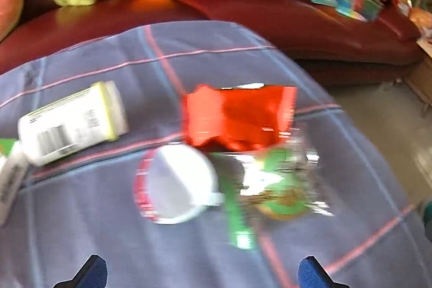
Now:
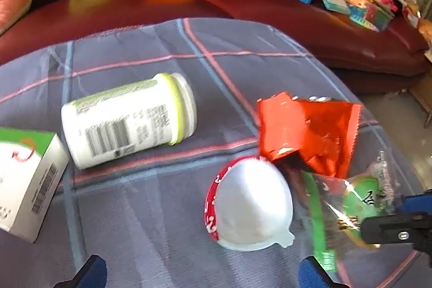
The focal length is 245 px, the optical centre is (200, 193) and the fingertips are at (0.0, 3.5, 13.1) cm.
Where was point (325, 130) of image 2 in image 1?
[248, 116]
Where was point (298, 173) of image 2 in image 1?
[224, 157]
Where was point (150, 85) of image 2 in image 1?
[84, 94]
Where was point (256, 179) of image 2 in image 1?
[181, 165]
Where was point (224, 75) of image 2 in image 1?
[173, 75]
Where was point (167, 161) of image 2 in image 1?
[107, 155]
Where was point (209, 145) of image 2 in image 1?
[145, 139]
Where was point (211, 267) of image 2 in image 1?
[134, 243]
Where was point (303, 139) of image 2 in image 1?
[221, 126]
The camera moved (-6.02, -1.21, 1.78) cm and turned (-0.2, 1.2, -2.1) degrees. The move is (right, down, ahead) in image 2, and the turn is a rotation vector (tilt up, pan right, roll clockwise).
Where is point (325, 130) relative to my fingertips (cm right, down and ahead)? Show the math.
Match in image 1: (248, 116)
Lens distortion: too large to triangulate
Estimated depth ≈ 16.6 cm
Right of the camera ≈ 9.5 cm
Down from the camera ≈ -4.8 cm
From the fingertips = (right, down, depth) − fingertips = (9.5, -4.8, 16.6) − (0.0, 3.5, 13.1) = (9.5, -8.3, 3.5) cm
Would closing now pinch that exact spot? no
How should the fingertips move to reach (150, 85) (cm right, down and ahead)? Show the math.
Match in image 1: (84, 94)
Lens distortion: too large to triangulate
Estimated depth ≈ 15.3 cm
Right of the camera ≈ -3.4 cm
Down from the camera ≈ -7.3 cm
From the fingertips = (right, down, depth) − fingertips = (-3.4, -7.3, 15.3) − (0.0, 3.5, 13.1) = (-3.4, -10.8, 2.2) cm
Would closing now pinch that exact spot? no
